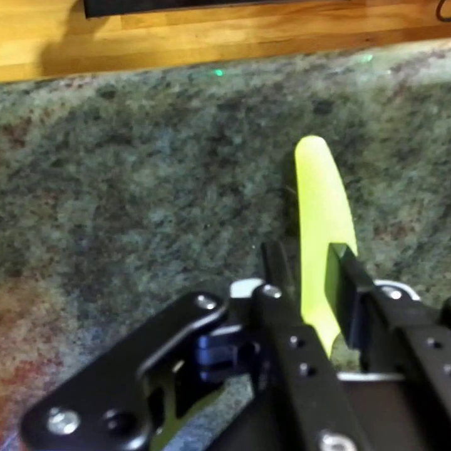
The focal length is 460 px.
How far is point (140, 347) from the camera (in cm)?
10.2
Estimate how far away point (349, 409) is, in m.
0.08
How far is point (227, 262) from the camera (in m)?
0.18
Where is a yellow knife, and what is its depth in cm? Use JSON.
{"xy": [324, 212], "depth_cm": 16.9}
